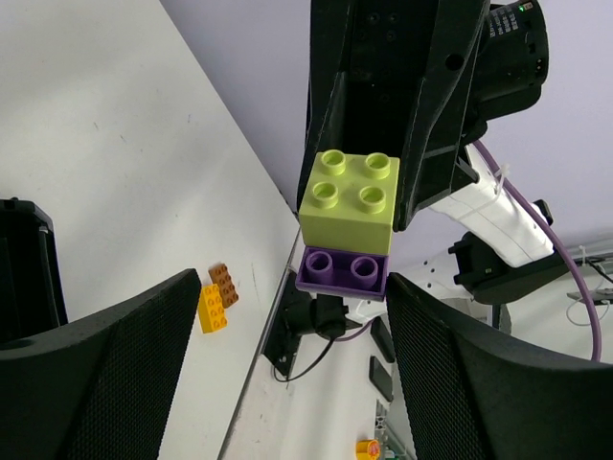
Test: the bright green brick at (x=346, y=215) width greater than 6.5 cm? no
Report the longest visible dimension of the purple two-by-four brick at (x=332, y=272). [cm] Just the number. 3.1
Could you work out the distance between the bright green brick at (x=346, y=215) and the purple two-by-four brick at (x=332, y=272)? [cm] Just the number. 2.6
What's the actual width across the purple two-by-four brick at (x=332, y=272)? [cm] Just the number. 1.6
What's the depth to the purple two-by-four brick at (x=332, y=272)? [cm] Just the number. 13.8
